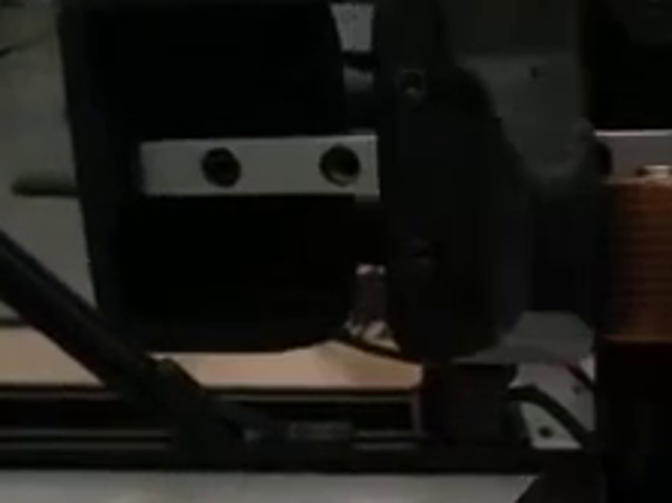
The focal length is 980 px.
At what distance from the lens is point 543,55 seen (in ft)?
0.377

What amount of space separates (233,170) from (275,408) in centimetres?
43.3

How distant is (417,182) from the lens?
4.67 inches

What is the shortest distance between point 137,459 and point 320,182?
1.386 feet

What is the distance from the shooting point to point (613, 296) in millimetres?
100

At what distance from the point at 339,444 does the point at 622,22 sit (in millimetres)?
447

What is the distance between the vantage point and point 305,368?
633mm

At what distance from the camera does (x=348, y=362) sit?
64.7 cm

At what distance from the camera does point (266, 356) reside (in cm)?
65.1

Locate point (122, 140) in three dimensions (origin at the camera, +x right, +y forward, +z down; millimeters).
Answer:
(-31, 161, -17)

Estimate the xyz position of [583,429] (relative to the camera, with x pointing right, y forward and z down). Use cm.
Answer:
(14.1, 54.3, 10.2)

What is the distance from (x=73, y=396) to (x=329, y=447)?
152 millimetres

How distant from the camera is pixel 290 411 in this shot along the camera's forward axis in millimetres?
575

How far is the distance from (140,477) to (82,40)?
0.413 meters

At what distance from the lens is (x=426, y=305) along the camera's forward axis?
11.8 centimetres

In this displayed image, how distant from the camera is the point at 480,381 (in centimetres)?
54.3

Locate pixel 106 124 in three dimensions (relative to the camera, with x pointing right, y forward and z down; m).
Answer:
(-0.033, 0.161, -0.019)
